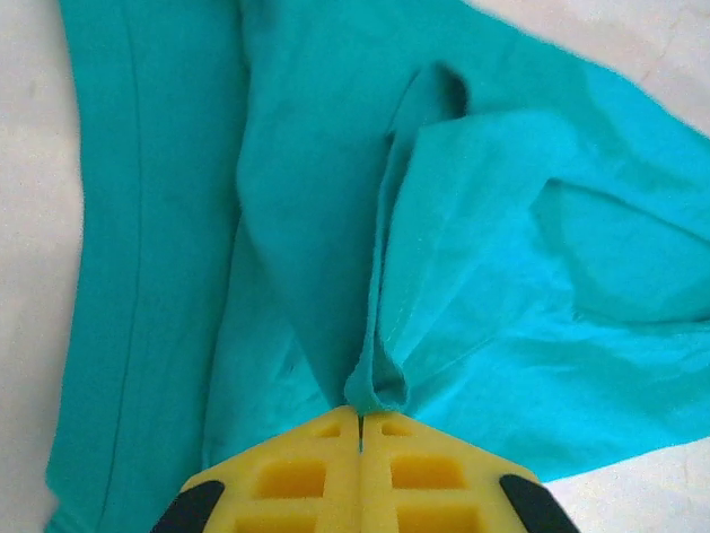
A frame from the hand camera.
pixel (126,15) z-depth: 136 mm
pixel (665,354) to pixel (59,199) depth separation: 153 mm
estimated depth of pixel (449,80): 194 mm
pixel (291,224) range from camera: 149 mm
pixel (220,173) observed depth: 150 mm
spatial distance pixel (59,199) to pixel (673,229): 341 mm
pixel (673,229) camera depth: 293 mm
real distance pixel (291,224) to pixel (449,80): 102 mm
